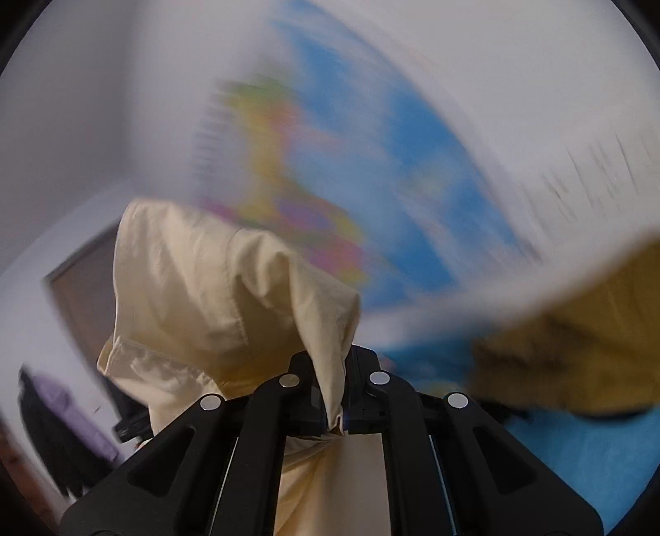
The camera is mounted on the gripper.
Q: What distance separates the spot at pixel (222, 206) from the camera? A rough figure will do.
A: 66 centimetres
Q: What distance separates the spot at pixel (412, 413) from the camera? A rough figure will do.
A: 6 centimetres
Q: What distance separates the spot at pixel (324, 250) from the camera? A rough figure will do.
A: 50 centimetres
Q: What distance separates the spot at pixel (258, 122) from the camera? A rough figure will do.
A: 42 centimetres
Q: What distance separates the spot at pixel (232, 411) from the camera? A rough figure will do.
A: 7 centimetres
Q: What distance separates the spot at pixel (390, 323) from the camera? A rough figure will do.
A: 50 centimetres
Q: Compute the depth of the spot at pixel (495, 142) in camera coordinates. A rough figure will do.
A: 21 centimetres
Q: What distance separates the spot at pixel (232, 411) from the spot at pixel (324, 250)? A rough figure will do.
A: 44 centimetres
